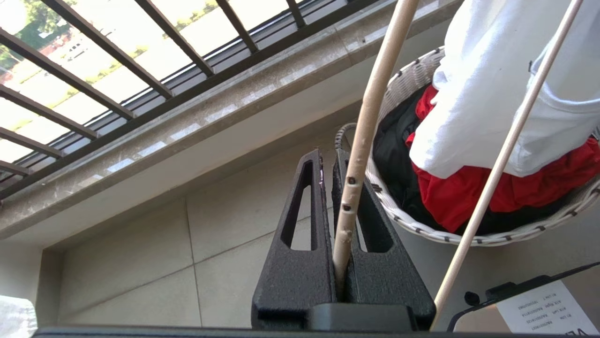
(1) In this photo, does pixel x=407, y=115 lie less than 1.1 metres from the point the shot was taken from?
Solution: yep
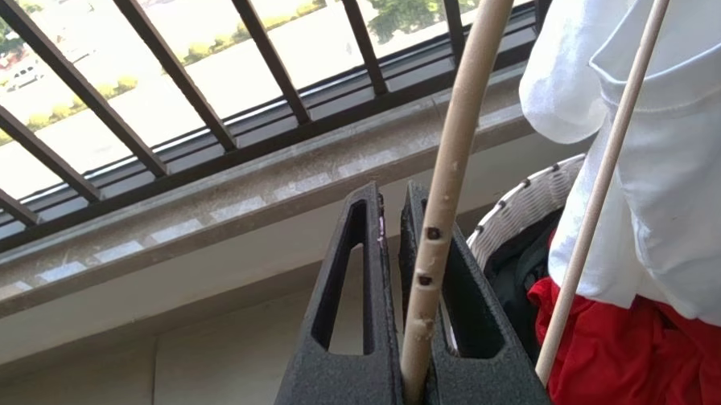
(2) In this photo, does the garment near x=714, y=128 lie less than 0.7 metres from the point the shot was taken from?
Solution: yep
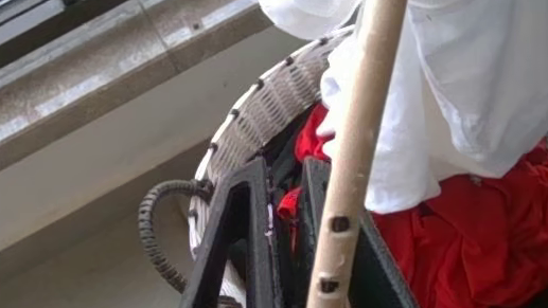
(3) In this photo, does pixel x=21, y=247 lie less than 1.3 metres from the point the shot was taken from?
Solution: yep
